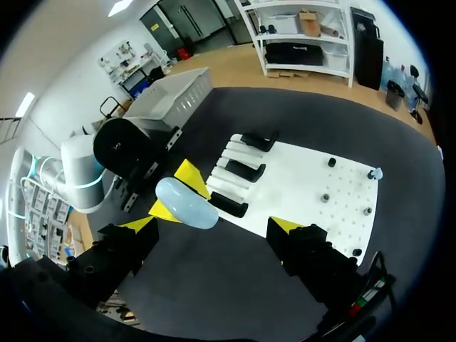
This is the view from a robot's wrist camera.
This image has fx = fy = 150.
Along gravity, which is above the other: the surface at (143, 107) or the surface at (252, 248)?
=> The surface at (143, 107).
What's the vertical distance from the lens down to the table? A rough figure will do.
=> Roughly 226 mm.
